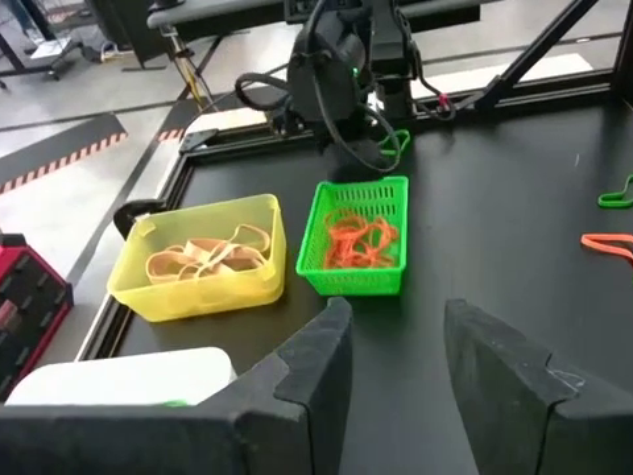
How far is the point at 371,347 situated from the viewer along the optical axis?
0.426 meters

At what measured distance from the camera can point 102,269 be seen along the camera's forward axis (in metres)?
1.994

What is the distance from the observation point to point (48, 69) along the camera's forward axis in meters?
3.976

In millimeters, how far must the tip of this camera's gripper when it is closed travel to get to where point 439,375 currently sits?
314

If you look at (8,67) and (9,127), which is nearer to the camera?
(9,127)

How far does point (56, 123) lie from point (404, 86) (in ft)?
11.191

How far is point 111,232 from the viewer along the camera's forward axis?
2.180 m

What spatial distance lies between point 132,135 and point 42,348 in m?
1.658

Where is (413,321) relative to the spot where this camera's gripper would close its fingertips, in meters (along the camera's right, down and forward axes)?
(0.080, 0.067, 0.329)

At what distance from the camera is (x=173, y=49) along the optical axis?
3.458 feet

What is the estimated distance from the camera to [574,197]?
1.654ft

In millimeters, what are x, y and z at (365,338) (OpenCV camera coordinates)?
(52, 104, 435)

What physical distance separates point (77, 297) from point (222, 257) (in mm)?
1653

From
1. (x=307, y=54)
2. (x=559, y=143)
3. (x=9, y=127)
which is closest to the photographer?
(x=307, y=54)

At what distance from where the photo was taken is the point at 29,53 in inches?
167.01

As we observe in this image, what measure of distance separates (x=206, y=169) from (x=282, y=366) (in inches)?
27.89

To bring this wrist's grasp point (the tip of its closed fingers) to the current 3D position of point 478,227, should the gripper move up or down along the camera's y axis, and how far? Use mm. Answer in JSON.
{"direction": "up", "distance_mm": 32}

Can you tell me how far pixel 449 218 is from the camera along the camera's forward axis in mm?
529

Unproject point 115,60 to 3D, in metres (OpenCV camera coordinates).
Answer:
(-1.837, -1.634, 4.139)

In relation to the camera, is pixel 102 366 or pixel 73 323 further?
pixel 73 323

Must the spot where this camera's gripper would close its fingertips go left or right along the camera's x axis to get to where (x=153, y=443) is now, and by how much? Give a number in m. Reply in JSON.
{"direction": "left", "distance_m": 0.035}

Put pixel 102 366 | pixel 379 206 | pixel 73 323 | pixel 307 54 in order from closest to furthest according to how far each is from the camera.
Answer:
pixel 307 54 < pixel 102 366 < pixel 379 206 < pixel 73 323

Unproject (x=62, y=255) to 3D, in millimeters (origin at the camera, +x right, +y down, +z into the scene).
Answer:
(-1189, 85, 2137)

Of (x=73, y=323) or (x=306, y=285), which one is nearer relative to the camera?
(x=306, y=285)

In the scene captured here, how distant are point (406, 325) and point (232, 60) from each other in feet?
11.470

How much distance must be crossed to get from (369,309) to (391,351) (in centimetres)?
5.7

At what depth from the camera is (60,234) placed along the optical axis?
2274 mm
